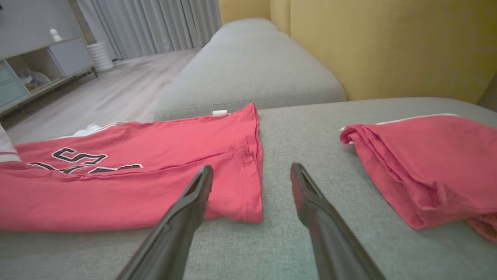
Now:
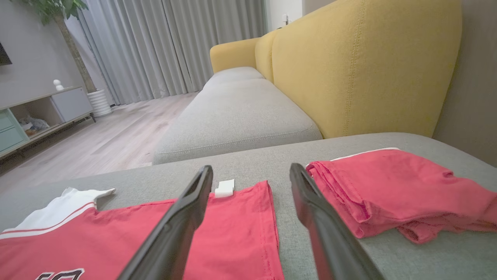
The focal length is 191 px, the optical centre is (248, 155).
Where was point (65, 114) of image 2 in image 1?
[65, 67]
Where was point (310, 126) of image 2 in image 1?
[335, 85]
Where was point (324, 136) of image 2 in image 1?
[348, 98]
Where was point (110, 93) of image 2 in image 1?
[111, 47]
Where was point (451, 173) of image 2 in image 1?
out of view
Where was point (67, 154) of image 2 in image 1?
[70, 110]
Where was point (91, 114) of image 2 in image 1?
[92, 68]
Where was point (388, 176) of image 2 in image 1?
[457, 149]
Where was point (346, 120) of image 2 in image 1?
[381, 80]
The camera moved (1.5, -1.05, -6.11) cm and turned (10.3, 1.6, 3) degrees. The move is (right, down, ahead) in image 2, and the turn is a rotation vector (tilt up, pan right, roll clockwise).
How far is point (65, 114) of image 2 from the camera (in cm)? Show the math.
Same point in image 1: (65, 67)
Lens distortion: too large to triangulate
Depth ≈ 215.3 cm
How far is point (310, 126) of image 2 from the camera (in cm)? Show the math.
Same point in image 1: (335, 85)
Lens distortion: small
With the camera's turn undone = (335, 85) rotated by (-10.3, -1.6, -3) degrees = (322, 119)
Parallax in x = 322 - 310 = 12 px
Pixels from centre = 322 - 248 = 74 px
Depth = (focal length × move right - pixels from centre × move ahead) / parallax = (191 × 1.5 - 74 × (-6.11)) / 12 = (286.5 - (-452.14)) / 12 = 738.64 / 12 = 61.6 cm
